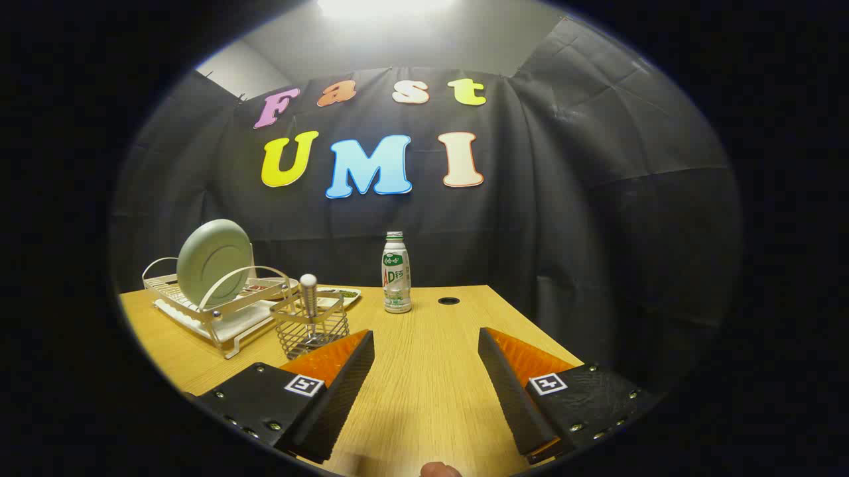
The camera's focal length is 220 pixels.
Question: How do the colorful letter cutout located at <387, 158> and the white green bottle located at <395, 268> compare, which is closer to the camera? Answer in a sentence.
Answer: The nearer to the camera, of the colorful letter cutout located at <387, 158> and the white green bottle located at <395, 268>, is the white green bottle.

